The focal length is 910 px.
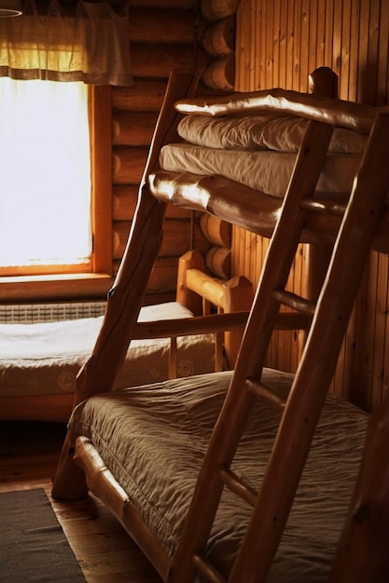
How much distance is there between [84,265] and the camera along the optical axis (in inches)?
249

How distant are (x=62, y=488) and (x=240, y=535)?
1887mm

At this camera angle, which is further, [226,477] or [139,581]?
[139,581]

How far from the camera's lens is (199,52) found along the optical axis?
6.35 metres

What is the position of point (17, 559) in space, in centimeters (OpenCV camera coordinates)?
(-75, 114, 388)

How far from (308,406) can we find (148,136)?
4.07 meters

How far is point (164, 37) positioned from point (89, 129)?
0.81 m

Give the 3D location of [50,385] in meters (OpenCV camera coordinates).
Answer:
(-0.80, 0.52, 5.09)

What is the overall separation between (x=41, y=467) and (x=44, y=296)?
1.59 metres

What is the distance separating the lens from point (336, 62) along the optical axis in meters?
4.63

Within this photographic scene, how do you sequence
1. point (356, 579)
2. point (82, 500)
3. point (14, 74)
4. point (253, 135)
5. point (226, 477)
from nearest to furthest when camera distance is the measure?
point (356, 579)
point (226, 477)
point (253, 135)
point (82, 500)
point (14, 74)

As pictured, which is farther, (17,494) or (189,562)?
(17,494)

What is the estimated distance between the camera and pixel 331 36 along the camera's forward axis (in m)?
4.68

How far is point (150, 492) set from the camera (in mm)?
3357

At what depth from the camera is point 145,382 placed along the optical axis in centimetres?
523

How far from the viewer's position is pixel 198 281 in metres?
5.86

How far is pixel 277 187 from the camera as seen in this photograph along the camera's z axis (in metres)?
3.09

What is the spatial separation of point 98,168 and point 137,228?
1921 mm

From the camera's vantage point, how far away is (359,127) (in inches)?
103

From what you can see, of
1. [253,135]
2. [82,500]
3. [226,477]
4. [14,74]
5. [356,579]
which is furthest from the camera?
[14,74]

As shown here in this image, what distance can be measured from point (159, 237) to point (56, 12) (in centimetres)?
214

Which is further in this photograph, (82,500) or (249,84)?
(249,84)

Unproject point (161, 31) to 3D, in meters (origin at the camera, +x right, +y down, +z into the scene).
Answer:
(-0.22, -1.76, 6.19)
